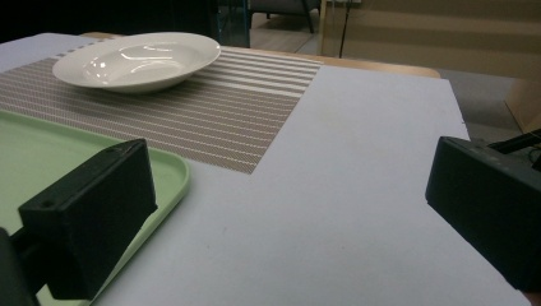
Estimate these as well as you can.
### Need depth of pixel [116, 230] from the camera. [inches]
About 2.8 inches.

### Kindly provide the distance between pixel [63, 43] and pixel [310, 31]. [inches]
123.3 inches or so.

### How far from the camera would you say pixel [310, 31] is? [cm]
328.3 centimetres, roughly.

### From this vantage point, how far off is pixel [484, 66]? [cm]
133.0 centimetres from the camera.

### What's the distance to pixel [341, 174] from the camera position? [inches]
The camera is 9.3 inches from pixel [341, 174].

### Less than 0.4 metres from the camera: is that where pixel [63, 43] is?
No.

